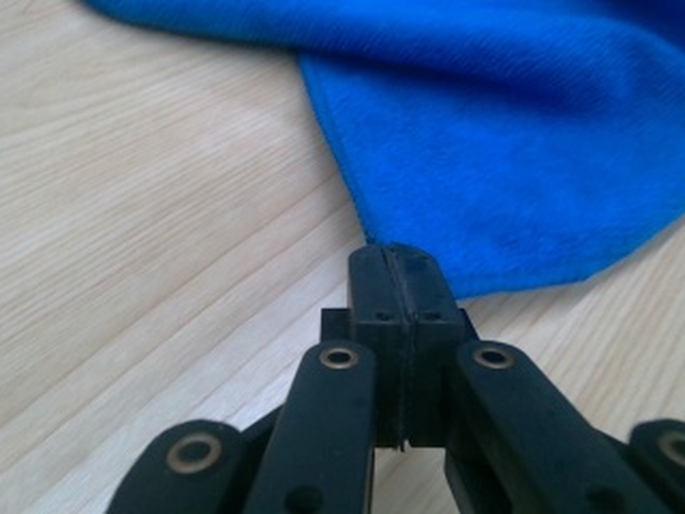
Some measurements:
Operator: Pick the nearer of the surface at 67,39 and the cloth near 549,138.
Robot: The cloth near 549,138 is nearer.
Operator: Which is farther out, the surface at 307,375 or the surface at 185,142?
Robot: The surface at 185,142 lies farther out.
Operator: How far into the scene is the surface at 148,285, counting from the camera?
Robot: Somewhere near 13.3 cm.
